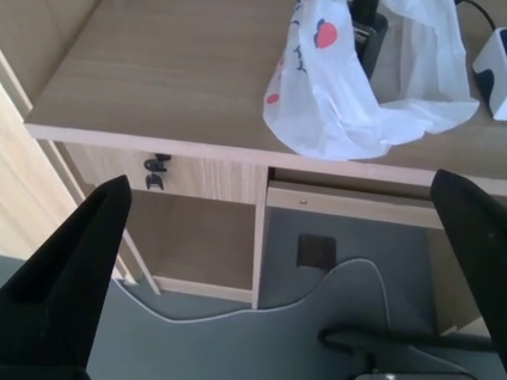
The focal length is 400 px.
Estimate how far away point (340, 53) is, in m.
0.393
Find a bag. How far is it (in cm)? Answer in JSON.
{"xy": [340, 95], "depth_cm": 39.9}
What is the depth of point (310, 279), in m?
1.147
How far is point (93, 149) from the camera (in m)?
0.554
